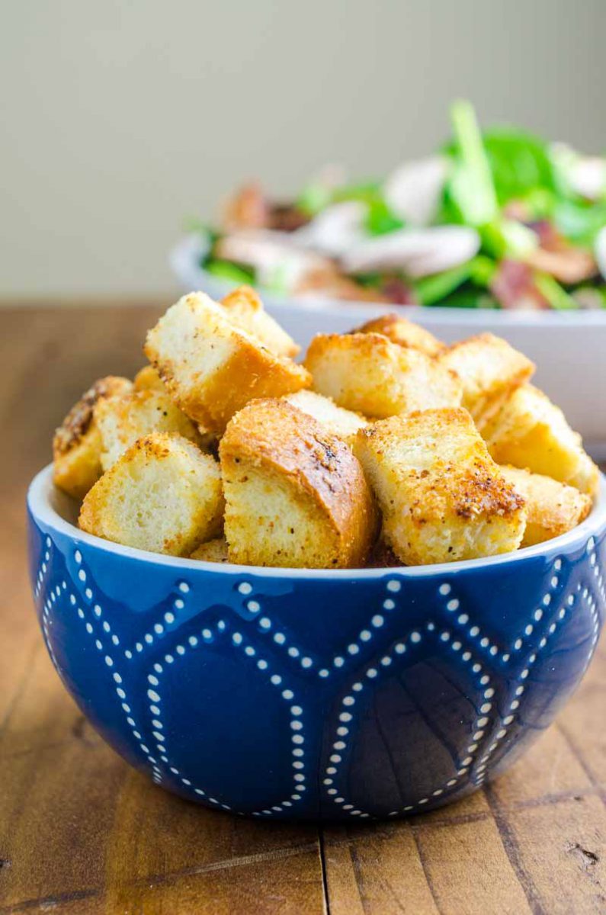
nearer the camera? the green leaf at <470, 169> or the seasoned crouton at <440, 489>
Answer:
The seasoned crouton.
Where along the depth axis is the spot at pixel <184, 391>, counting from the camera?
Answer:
35.6 cm.
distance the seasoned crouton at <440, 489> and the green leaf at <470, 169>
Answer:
33.8 cm.
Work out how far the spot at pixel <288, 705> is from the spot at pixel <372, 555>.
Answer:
3.3 cm.
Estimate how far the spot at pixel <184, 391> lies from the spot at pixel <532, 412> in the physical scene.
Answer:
7.3 cm.
